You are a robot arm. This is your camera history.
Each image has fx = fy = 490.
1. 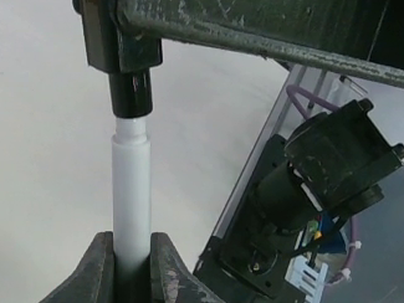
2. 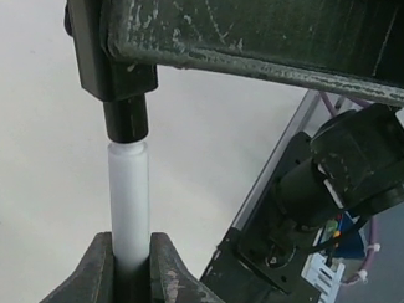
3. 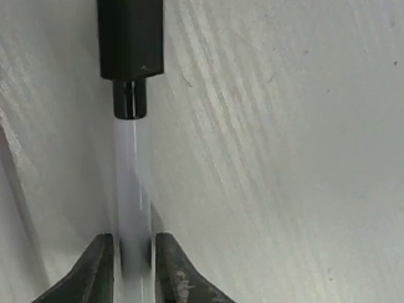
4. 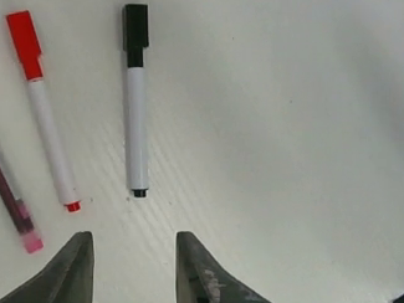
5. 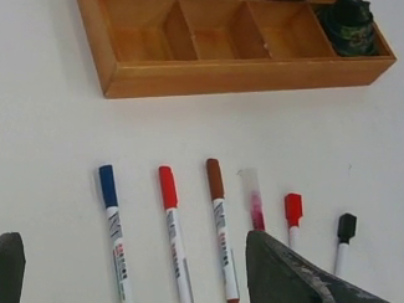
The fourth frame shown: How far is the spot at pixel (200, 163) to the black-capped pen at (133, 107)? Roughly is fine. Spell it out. Five centimetres
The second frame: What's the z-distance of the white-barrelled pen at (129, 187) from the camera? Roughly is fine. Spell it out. Ten centimetres
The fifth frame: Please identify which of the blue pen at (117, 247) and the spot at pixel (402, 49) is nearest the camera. The blue pen at (117, 247)
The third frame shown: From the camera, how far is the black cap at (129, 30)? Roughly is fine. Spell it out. Eleven centimetres
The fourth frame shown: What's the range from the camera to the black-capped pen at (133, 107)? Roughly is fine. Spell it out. Twenty-seven centimetres
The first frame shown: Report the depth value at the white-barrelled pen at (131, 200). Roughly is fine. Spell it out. Eleven centimetres
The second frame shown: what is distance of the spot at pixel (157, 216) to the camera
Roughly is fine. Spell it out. Forty-four centimetres
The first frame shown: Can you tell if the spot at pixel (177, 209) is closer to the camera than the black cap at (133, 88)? No
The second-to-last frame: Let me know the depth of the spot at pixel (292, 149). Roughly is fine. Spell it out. Thirty-one centimetres
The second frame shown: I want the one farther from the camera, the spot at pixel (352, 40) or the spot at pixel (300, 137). The spot at pixel (300, 137)
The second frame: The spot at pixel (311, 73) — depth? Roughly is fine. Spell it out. Ten centimetres
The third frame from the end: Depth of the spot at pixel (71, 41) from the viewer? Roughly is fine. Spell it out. Twelve centimetres
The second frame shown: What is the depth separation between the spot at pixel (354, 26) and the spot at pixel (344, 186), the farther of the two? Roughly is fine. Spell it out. Thirty-one centimetres
